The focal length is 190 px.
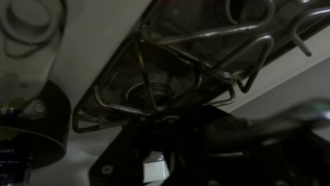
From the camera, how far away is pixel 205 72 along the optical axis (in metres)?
0.259

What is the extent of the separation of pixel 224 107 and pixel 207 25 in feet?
0.646

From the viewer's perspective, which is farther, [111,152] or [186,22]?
[186,22]

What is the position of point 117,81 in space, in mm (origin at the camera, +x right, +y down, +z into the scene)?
(-74, -19, 288)

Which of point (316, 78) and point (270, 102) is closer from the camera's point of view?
point (316, 78)

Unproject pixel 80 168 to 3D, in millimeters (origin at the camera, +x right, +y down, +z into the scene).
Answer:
(-226, 194, 494)

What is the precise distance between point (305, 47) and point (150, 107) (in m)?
0.241

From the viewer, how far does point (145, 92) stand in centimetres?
31.8

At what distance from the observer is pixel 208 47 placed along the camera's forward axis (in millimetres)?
248

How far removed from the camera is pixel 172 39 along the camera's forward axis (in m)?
0.191

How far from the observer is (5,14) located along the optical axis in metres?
0.170

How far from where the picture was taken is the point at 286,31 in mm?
220

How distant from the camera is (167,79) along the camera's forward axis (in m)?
0.306

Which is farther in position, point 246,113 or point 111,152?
point 246,113

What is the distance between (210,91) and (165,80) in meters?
0.099

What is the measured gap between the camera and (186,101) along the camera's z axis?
0.306 meters

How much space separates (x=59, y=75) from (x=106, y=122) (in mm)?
145
